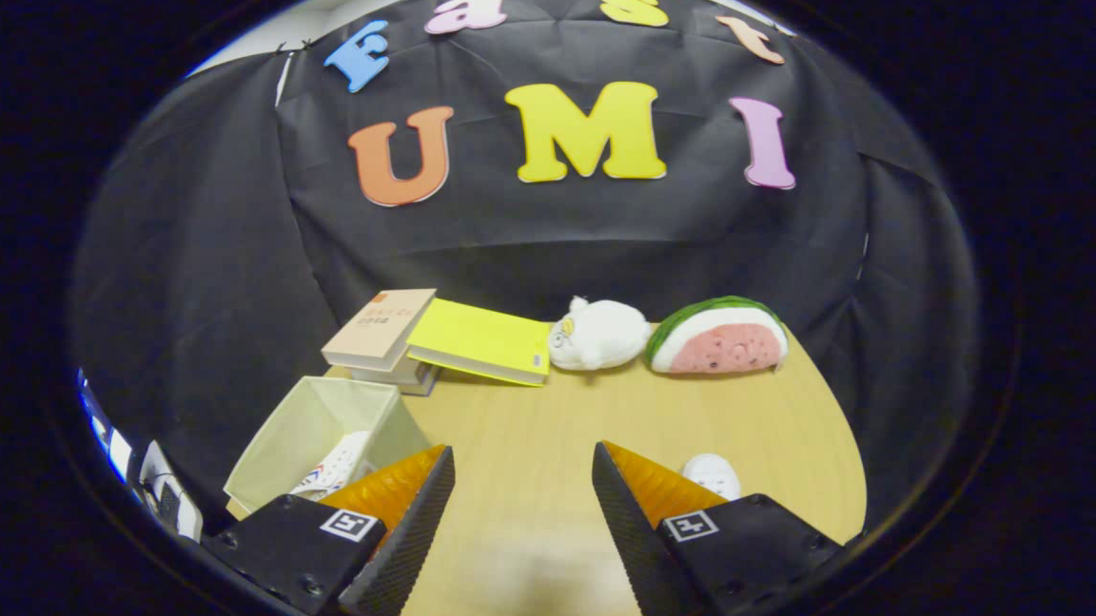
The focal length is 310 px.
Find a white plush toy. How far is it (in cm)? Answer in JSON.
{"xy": [601, 334], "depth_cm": 51.7}
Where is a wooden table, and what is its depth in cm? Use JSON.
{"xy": [519, 421], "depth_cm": 47.8}
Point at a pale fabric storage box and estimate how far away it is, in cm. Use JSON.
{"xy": [291, 431], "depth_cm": 33.0}
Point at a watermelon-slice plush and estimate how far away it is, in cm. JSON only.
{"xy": [719, 336], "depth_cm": 44.2}
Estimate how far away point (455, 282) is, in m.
0.824
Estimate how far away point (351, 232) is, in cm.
78.1
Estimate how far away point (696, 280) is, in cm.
70.8
